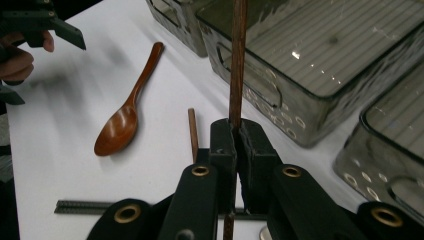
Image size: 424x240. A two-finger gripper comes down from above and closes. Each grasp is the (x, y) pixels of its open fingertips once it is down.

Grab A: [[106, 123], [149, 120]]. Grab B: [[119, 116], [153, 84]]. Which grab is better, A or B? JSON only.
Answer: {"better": "A", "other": "finger_hits_object"}

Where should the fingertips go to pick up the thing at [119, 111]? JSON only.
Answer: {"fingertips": [[128, 93], [149, 94]]}

